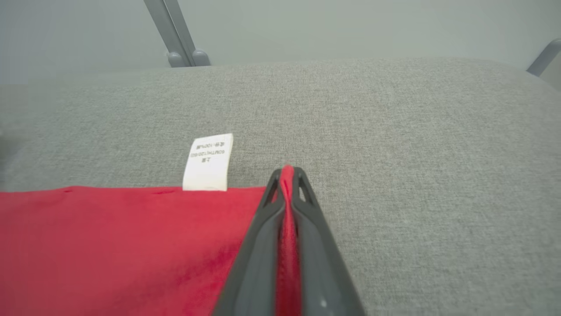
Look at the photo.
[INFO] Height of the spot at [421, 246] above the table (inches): 0
